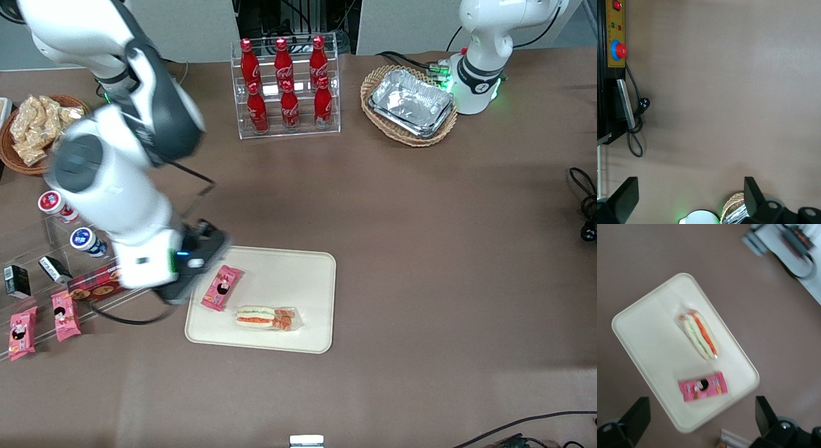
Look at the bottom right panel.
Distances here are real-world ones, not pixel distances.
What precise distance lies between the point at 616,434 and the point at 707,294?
18.01 inches

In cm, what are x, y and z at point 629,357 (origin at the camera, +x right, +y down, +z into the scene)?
(-22.3, 5.9, 50.9)

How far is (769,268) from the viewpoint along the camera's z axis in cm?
51.4

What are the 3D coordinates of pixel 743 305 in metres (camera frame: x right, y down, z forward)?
(0.099, -0.087, 0.509)

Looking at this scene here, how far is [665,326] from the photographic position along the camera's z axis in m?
0.51

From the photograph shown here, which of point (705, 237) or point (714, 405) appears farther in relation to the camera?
point (705, 237)

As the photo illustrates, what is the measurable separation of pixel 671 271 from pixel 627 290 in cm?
13.7

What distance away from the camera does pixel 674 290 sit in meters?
0.52

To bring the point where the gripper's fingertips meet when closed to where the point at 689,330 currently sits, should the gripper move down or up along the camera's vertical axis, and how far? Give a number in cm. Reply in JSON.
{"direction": "up", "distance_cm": 6.9}

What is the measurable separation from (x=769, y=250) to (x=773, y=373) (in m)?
0.35

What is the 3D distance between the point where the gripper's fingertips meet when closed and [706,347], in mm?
336

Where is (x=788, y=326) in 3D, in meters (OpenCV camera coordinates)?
(0.226, -0.027, 0.501)

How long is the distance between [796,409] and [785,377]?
93mm

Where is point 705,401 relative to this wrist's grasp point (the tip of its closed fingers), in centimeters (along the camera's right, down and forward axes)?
(-0.6, 12.7, 33.8)

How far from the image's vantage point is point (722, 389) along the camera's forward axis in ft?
1.53

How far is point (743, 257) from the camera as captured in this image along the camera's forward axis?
1.699ft

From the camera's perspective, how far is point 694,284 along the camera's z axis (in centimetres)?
51.6

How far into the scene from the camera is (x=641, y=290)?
0.52 m

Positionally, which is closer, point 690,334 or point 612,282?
point 690,334

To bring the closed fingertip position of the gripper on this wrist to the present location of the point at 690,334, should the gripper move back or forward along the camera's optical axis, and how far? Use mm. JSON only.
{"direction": "forward", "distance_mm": 333}

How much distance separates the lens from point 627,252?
529mm

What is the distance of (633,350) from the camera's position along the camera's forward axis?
0.51 meters

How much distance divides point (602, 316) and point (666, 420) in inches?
13.51

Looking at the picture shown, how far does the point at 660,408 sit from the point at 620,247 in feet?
1.56
